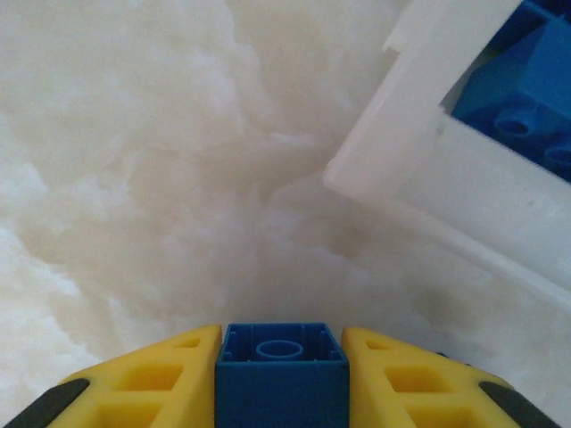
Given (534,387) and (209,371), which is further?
(534,387)

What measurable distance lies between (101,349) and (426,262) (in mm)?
109

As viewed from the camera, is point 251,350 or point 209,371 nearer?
point 209,371

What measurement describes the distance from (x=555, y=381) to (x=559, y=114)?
9.2cm

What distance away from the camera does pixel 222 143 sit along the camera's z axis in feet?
0.369

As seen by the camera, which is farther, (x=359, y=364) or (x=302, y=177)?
(x=302, y=177)

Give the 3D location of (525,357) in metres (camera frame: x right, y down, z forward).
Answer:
(0.083, 0.048, 0.118)

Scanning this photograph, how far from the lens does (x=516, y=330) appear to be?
11.8 centimetres

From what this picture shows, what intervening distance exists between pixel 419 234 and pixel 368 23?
7.2 cm

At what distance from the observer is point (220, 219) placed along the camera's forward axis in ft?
0.369

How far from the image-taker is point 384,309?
0.378ft

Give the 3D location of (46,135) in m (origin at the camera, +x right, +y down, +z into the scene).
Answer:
(-0.073, -0.025, 0.109)

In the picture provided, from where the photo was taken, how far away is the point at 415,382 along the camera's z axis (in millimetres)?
72

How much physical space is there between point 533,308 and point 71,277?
0.153 m

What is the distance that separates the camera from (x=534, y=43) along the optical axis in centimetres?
8.7

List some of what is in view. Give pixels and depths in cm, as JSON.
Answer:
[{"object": "blue lego", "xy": [282, 369], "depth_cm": 8.0}]

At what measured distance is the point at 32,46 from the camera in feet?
0.358

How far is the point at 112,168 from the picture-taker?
110 mm
